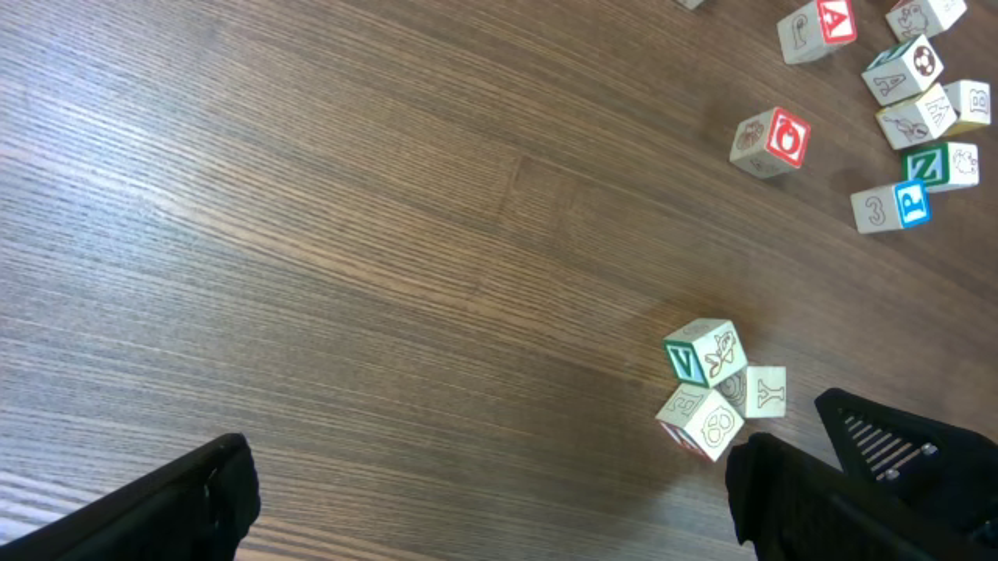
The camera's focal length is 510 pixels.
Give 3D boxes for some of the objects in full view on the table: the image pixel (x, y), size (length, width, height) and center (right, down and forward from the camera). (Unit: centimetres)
1. wooden alphabet block: [699, 419], [3.3, 3.2, 3.1], [11.4, 8.2, 29.6] cm
2. wooden alphabet block: [704, 352], [3.2, 3.1, 3.0], [11.9, 4.1, 30.0] cm
3. wooden alphabet block: [774, 142], [3.3, 3.2, 3.1], [17.0, -8.6, 32.1] cm

